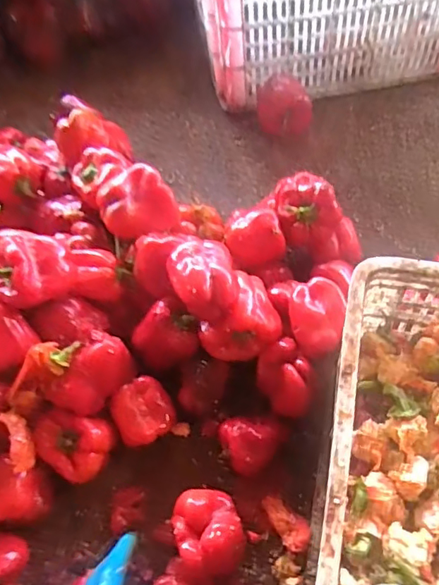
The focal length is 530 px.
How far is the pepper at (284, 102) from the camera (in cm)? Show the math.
Edge pixels: (283, 74), (283, 137)
Physical size: about 12.0 cm
Size in the image = 137 - 74 = 63 px
Depth = focal length * physical size / size in the image = 530 * 12.0 / 63 = 101.0 cm
